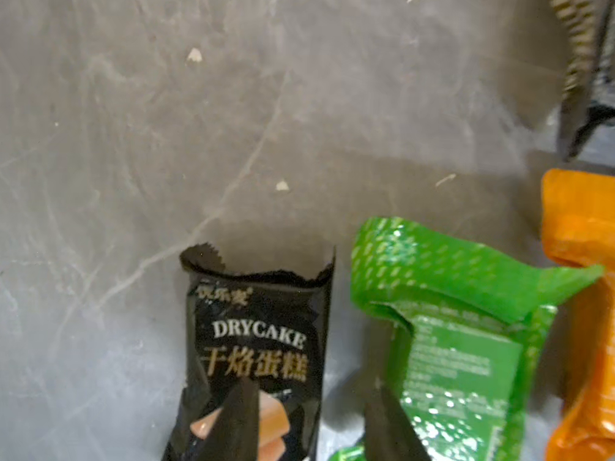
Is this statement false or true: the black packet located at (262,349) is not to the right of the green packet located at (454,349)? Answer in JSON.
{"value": "true"}
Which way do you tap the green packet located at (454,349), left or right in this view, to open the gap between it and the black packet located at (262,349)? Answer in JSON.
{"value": "right"}
